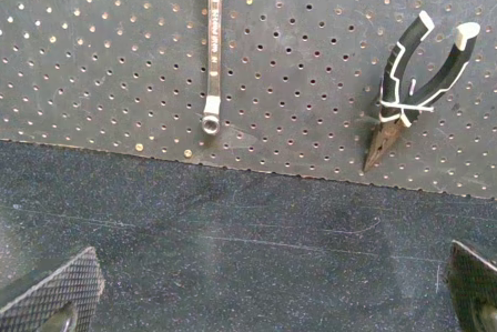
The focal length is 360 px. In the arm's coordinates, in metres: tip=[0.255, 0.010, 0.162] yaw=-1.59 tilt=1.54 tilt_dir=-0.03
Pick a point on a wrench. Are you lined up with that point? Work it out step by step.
Wrench: pixel (213, 32)
Where the gripper would land if lowered straight down: below the picture
Gap right in the picture ≈ -0.059 m
Gap up in the picture ≈ 0.243 m
Picture right, in the arm's axes = (cos(yaw), sin(yaw)) = (cos(-1.59), sin(-1.59)) = (-0.019, -1.000)
Picture up, in the arm's axes = (-sin(yaw), cos(yaw)) = (1.000, -0.019)
Move = gap right × picture right + gap up × picture up = -0.059 × (-0.019, -1.000) + 0.243 × (1.000, -0.019) = (0.244, 0.054) m
New position = tip + move = (0.255, 0.010) + (0.244, 0.054) = (0.499, 0.064) m
Length of the move = √(0.244² + 0.054²) = 0.250 m
Lined up (within 0.02 m)? 0.250 ≥ 0.02, so no
